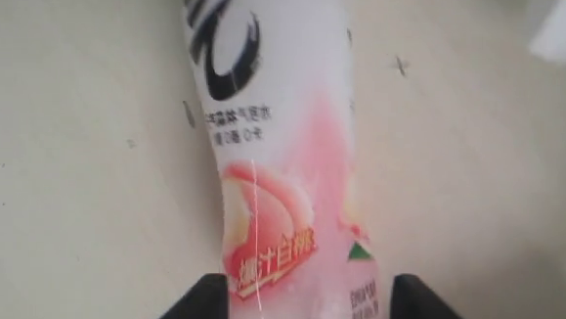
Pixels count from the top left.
- How far does the TCP still need to travel forward to reach the level of the pink-labelled bottle (metres)? Reply in plain English.
- 0.062m from the fingertips.
- sideways move needed to align with the pink-labelled bottle (metres)? Reply in plain English.
- Probably 0.009m to the left.
